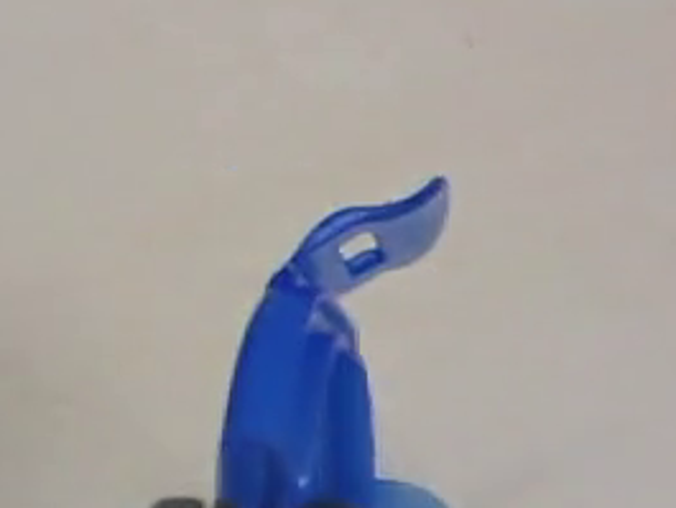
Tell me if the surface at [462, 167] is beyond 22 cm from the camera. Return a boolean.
True
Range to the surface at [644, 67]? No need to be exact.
40 cm from the camera.
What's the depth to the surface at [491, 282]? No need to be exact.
Approximately 35 cm.
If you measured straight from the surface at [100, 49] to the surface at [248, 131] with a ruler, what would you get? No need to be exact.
approx 6 cm
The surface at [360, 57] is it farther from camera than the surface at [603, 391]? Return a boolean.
True
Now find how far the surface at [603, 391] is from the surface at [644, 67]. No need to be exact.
About 12 cm apart.
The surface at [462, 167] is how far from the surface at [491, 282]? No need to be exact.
Straight line: 4 cm.
